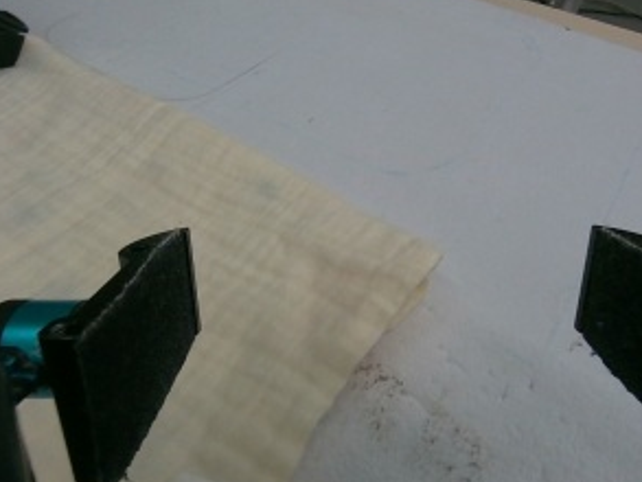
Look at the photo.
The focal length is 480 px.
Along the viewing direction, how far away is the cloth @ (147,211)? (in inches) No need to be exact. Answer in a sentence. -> Its depth is about 8 in.
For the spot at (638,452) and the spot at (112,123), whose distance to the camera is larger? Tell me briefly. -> The spot at (112,123), I'd say.
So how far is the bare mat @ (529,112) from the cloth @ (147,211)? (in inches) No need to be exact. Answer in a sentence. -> It comes to 8 in.
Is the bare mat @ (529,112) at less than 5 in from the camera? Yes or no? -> no
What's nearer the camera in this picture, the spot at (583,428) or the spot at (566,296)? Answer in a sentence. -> It's the spot at (583,428).
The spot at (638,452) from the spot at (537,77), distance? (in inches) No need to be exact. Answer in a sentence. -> It's about 8 in.
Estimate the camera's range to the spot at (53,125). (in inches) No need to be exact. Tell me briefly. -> Roughly 10 in.
